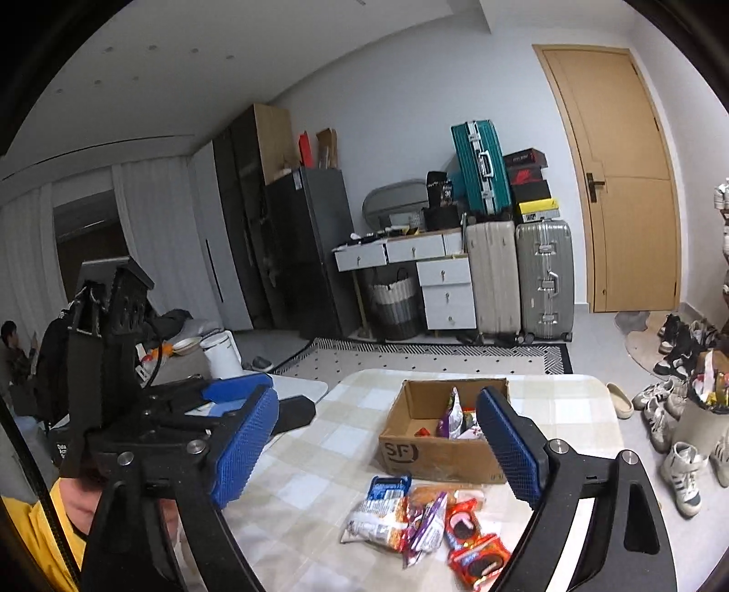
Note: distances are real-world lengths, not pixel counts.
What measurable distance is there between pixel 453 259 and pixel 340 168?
4.881ft

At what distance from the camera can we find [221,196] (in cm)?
268.1

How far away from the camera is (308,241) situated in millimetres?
2235

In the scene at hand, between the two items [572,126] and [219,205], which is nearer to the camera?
[572,126]

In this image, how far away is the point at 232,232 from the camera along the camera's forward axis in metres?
2.789

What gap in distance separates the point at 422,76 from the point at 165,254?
3471 millimetres

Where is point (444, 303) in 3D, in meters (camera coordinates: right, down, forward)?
(0.475, -0.077, 1.931)

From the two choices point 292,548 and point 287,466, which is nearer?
point 292,548

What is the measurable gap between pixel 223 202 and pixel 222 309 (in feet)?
4.678

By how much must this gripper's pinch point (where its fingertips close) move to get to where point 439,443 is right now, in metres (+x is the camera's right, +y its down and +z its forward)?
(0.092, 0.155, 0.250)

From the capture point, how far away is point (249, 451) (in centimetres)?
8.1

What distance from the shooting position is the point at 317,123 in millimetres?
2308

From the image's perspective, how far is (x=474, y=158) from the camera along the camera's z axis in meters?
1.513

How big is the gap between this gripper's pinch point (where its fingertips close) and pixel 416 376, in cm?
66.1

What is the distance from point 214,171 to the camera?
8.524ft

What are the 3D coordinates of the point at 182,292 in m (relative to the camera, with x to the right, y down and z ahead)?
(-2.529, -0.291, 2.987)

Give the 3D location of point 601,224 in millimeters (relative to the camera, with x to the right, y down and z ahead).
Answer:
(1735, -698, 1560)

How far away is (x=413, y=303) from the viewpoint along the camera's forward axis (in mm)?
2135

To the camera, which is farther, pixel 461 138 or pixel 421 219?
pixel 421 219

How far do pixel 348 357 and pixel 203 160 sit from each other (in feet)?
10.036

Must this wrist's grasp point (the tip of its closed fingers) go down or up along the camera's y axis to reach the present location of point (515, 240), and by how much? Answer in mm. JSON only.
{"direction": "up", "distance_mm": 505}

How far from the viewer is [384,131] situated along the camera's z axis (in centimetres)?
208.6

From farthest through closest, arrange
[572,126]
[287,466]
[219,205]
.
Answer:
[219,205] > [572,126] > [287,466]

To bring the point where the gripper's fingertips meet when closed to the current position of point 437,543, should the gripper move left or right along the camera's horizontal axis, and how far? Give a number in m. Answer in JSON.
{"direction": "right", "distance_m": 0.080}

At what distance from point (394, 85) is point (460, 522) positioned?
280.8 centimetres

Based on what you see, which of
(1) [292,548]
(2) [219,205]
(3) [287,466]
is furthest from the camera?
(2) [219,205]

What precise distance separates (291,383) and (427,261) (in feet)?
4.071
